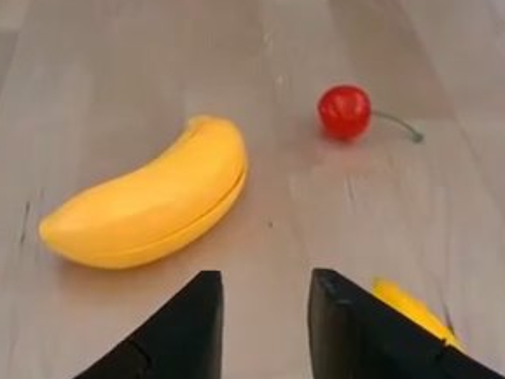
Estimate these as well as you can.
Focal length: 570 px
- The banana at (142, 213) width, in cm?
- About 3.4 centimeters
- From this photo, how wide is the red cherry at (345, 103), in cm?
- About 2.4 centimeters
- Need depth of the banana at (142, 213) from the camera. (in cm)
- About 20.4 centimeters
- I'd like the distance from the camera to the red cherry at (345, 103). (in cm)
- About 26.3 centimeters
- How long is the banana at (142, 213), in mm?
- About 81 millimeters
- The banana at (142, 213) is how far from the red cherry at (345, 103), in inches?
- About 4.6 inches
